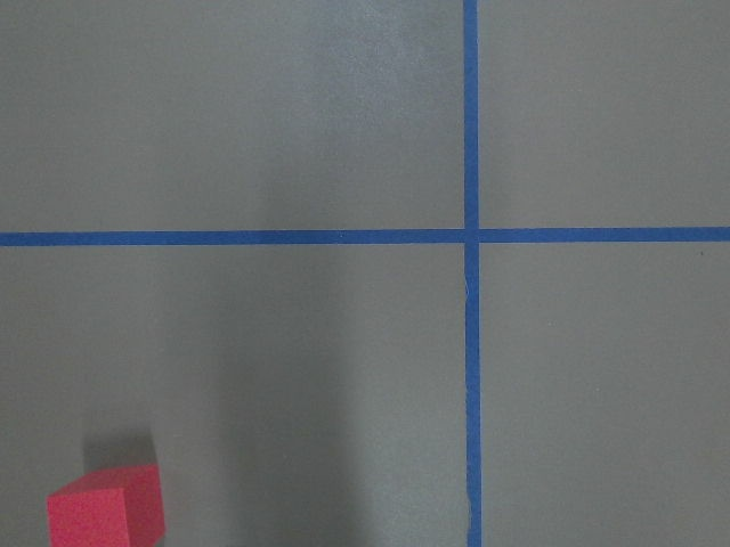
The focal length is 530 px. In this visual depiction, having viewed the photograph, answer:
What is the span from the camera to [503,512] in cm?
37.2

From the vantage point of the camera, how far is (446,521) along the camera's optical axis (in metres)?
0.373

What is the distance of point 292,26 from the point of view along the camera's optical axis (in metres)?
0.387

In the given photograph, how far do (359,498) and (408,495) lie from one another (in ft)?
0.115

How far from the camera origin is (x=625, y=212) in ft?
1.235

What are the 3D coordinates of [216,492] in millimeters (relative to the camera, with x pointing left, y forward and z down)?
(107, 378, 159)

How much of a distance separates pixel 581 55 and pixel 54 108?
389 mm

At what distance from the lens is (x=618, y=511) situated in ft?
1.215

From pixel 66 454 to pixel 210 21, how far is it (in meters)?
0.334

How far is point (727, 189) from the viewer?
375mm

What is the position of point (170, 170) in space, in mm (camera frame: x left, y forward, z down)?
(143, 386, -74)

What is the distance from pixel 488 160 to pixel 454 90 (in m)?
0.057

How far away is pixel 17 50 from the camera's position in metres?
0.392

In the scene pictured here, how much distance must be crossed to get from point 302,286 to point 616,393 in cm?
23.6

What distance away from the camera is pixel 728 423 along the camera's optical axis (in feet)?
1.215

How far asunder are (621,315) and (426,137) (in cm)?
18.9

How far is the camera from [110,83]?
0.389m

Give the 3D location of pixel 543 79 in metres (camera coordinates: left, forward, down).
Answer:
(-0.129, 0.381, -0.140)
